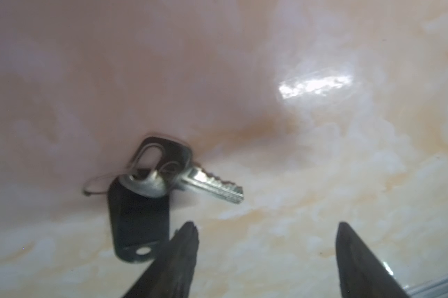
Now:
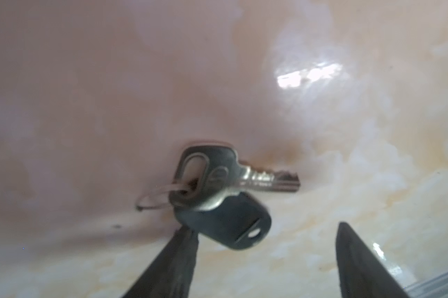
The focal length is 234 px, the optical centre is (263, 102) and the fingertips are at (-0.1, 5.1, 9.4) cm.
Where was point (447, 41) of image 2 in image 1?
[437, 18]
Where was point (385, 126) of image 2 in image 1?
[381, 101]
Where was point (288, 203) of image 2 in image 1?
[288, 175]
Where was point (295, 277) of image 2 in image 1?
[295, 259]
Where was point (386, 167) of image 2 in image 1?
[383, 145]
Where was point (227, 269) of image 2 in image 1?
[229, 241]
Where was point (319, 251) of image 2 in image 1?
[319, 233]
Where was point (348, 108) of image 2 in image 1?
[343, 79]
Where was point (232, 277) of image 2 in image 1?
[233, 251]
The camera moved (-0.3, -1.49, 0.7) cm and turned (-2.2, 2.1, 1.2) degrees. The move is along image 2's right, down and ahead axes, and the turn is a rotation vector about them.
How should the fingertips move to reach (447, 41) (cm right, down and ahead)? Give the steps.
In image 1: (437, 18)
Lens distortion: small
Without the rotation = (437, 18) rotated by (2.2, -2.1, -1.2) degrees = (425, 7)
Parallax in y = 7 - 41 = -34 px
Pixels from centre = 7 - 102 = -95 px
Depth = (focal length * move down - pixels from centre * move ahead) / parallax = (234 * (-1.49) - (-95) * 0.7) / (-34) = (-348.66 - (-66.5)) / (-34) = -282.16 / (-34) = 8.3 cm
Right of the camera ~ 6.5 cm
Down from the camera ~ -2.0 cm
From the fingertips = (right, down, depth) - fingertips = (6.5, -2.0, 8.3) - (-0.1, 5.1, 9.4) = (6.6, -7.1, -1.1) cm
Between the fingers? no
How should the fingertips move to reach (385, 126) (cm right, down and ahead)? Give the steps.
In image 1: (381, 101)
Lens distortion: small
Without the rotation = (381, 101) rotated by (2.2, -2.1, -1.2) degrees = (370, 90)
Parallax in y = 90 - 126 = -36 px
Pixels from centre = 90 - 102 = -12 px
Depth = (focal length * move down - pixels from centre * move ahead) / parallax = (234 * (-1.49) - (-12) * 0.7) / (-36) = (-348.66 - (-8.4)) / (-36) = -340.26 / (-36) = 9.5 cm
Right of the camera = (x - centre x) * depth / focal length = (385 - 263) * 9.5 / 234 = 5.0 cm
Down from the camera = (y - centre y) * depth / focal length = (126 - 102) * 9.5 / 234 = 1.0 cm
From the fingertips = (right, down, depth) - fingertips = (5.0, 1.0, 9.5) - (-0.1, 5.1, 9.4) = (5.1, -4.1, 0.1) cm
Between the fingers? no
